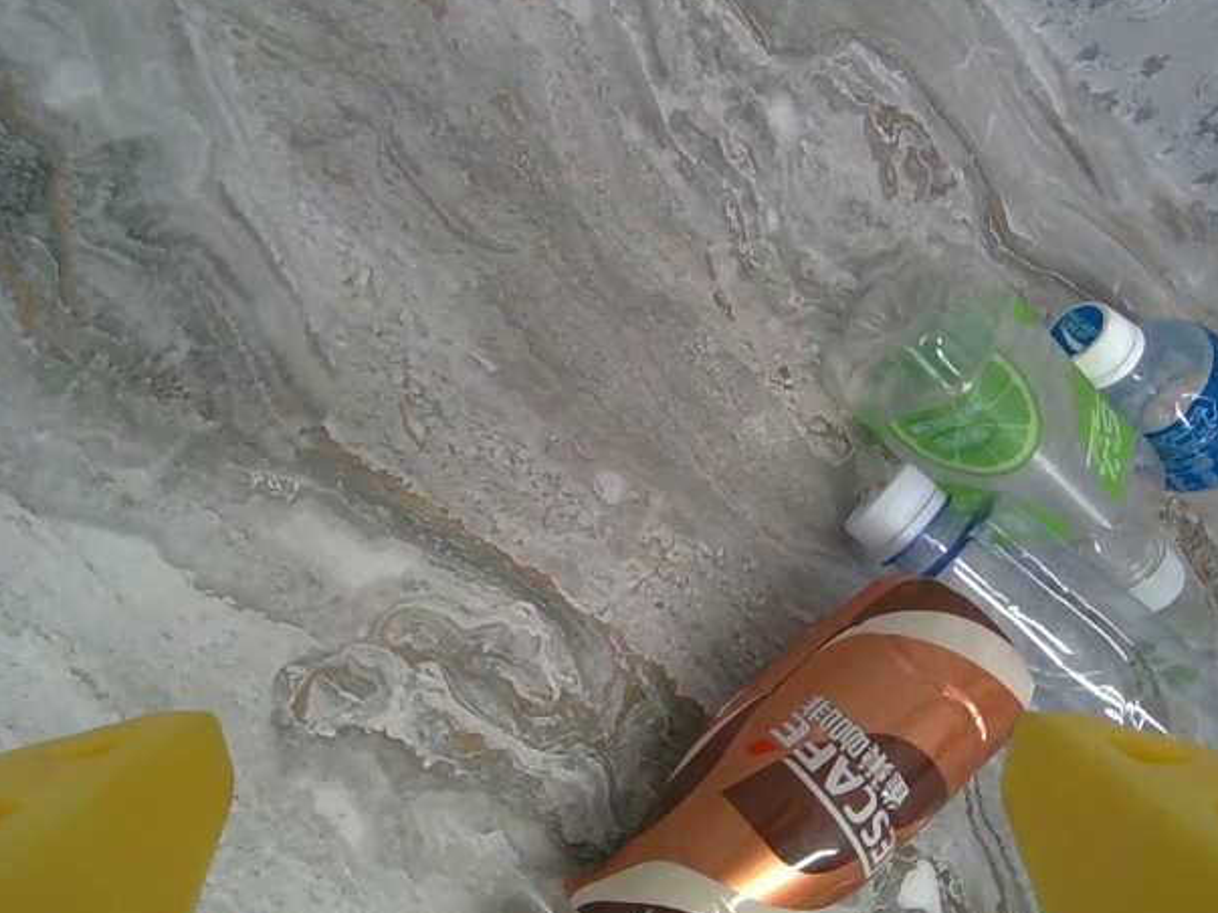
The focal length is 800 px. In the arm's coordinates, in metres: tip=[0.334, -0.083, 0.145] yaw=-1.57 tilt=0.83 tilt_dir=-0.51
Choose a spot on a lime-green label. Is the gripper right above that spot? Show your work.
Lime-green label: pixel (986, 433)
Spot straight below the gripper: (379, 707)
Error right in the image ≈ 0.177 m
Error up in the image ≈ 0.084 m
Image right, in the arm's axes = (cos(yaw), sin(yaw)) = (cos(-1.57), sin(-1.57)) = (0.001, -1.000)
Image up, in the arm's axes = (-sin(yaw), cos(yaw)) = (1.000, 0.001)
Move = error right · image right + error up · image up = 0.177 · (0.001, -1.000) + 0.084 · (1.000, 0.001) = (0.084, -0.177) m
Goal = tip + move = (0.334, -0.083) + (0.084, -0.177) = (0.418, -0.260) m
Distance to move = √(0.084² + (-0.177)²) = 0.196 m
Lined up (within 0.02 m)? 0.196 ≥ 0.02, so no
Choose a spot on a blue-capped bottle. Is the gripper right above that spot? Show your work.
Blue-capped bottle: pixel (1170, 376)
Spot straight below the gripper: (379, 707)
Error right in the image ≈ 0.289 m
Error up in the image ≈ 0.122 m
Image right, in the arm's axes = (cos(yaw), sin(yaw)) = (cos(-1.57), sin(-1.57)) = (0.001, -1.000)
Image up, in the arm's axes = (-sin(yaw), cos(yaw)) = (1.000, 0.001)
Move = error right · image right + error up · image up = 0.289 · (0.001, -1.000) + 0.122 · (1.000, 0.001) = (0.122, -0.289) m
Goal = tip + move = (0.334, -0.083) + (0.122, -0.289) = (0.456, -0.372) m
Distance to move = √(0.122² + (-0.289)²) = 0.314 m
Lined up (within 0.02 m)? 0.314 ≥ 0.02, so no
